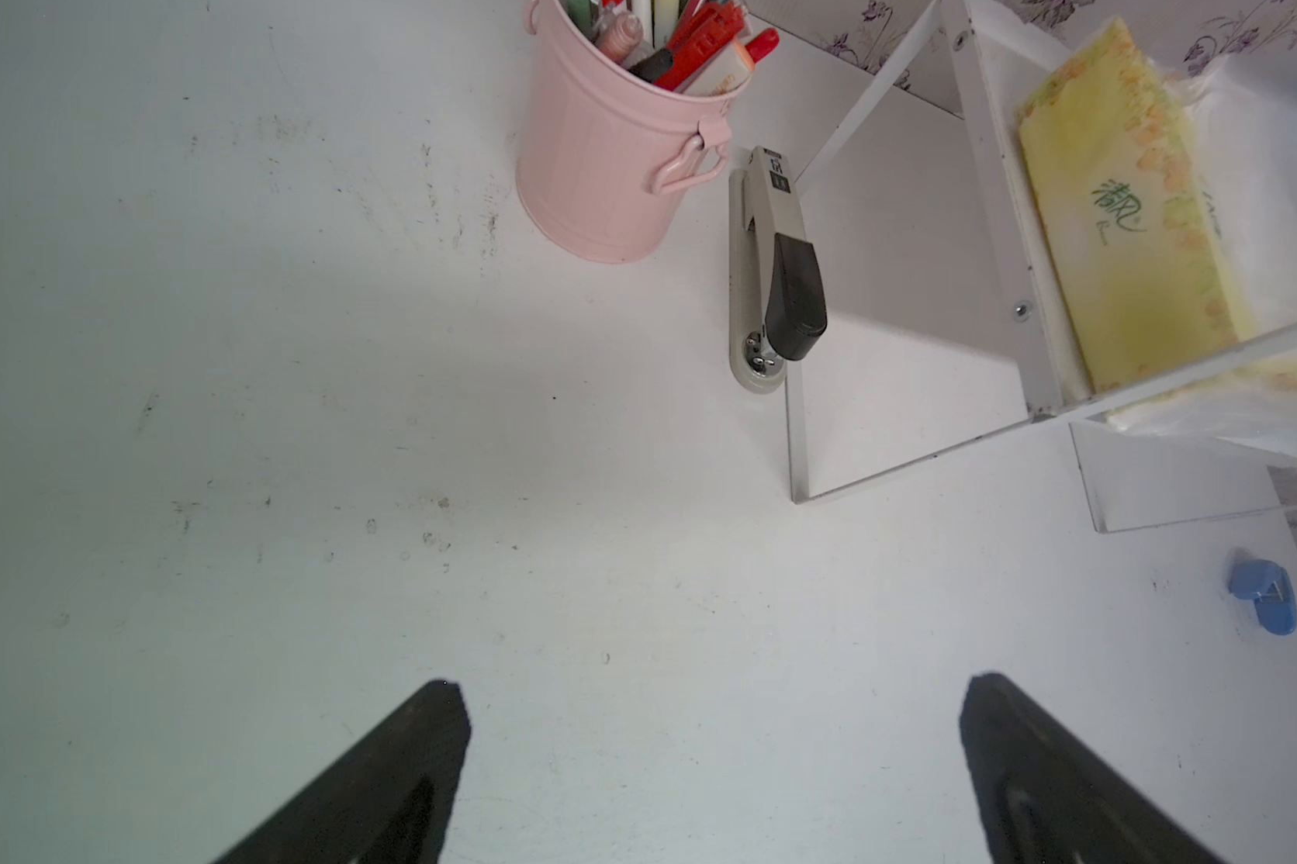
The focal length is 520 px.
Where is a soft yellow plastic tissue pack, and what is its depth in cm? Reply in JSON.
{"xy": [1155, 300], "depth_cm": 15.7}
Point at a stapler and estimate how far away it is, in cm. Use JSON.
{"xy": [777, 300], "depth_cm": 28.2}
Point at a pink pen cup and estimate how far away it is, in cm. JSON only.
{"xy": [617, 142], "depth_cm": 22.7}
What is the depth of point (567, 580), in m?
0.242
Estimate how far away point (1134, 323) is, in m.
0.163
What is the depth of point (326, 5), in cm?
28.0
